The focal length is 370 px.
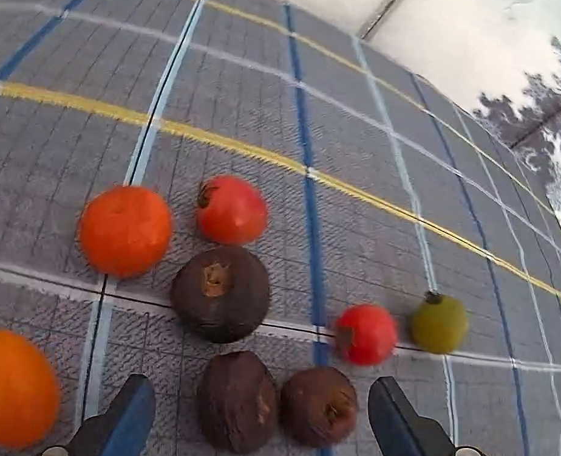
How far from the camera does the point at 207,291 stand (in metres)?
0.139

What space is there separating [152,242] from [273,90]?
0.191 m

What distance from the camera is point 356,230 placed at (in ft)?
0.775

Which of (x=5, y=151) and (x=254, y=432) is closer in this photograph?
(x=254, y=432)

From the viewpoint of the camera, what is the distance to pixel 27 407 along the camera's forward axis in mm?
81

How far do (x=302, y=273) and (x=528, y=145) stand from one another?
96.7 centimetres

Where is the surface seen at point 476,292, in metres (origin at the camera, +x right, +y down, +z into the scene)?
(0.167, 0.049, 0.281)

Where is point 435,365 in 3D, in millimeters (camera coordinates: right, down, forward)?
(100, 83, 210)

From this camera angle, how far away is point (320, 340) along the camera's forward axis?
177 millimetres

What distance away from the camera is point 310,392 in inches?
5.47

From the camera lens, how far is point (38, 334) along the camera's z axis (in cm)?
11.5

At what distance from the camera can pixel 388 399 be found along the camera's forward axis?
9.2 centimetres

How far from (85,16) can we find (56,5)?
0.033 meters

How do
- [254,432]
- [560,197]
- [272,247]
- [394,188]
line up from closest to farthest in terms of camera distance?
[254,432] → [272,247] → [394,188] → [560,197]

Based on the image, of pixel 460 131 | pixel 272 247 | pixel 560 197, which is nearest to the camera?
pixel 272 247

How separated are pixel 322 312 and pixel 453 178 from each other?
26.8 centimetres

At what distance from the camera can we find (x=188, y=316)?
13.6cm

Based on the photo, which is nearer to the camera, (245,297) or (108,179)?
(245,297)

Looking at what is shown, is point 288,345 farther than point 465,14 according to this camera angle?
No

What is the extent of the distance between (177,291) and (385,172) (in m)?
0.212

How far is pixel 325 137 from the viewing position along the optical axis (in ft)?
0.913

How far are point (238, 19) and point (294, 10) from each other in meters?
0.135

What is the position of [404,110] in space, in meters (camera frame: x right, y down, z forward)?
(0.144, -0.140, 0.405)
